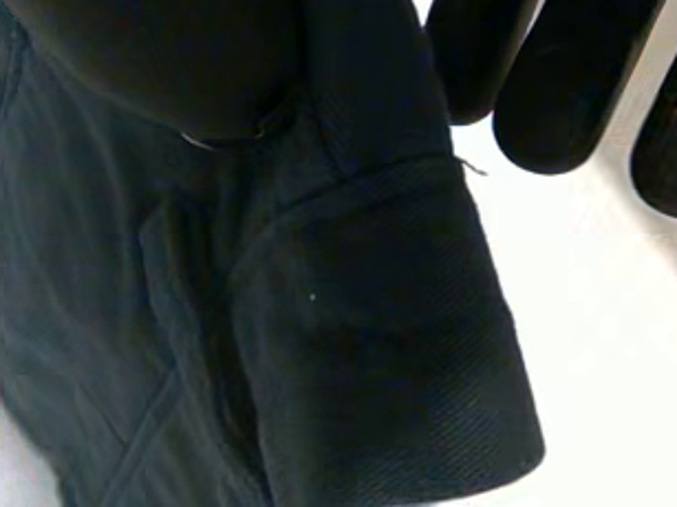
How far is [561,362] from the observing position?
548 mm

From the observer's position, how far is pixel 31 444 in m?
0.329

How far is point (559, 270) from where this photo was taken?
60.8 cm

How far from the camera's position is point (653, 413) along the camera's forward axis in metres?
0.575

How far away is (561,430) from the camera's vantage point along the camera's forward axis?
50.9 centimetres

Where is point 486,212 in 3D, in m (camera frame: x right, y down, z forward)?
(0.103, -0.029, 0.596)

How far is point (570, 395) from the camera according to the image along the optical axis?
534mm

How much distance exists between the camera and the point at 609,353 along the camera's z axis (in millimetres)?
584

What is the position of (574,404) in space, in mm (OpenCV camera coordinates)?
(146, 93, 533)

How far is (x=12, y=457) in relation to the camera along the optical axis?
33.4 centimetres

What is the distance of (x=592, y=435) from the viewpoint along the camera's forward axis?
52.2 centimetres
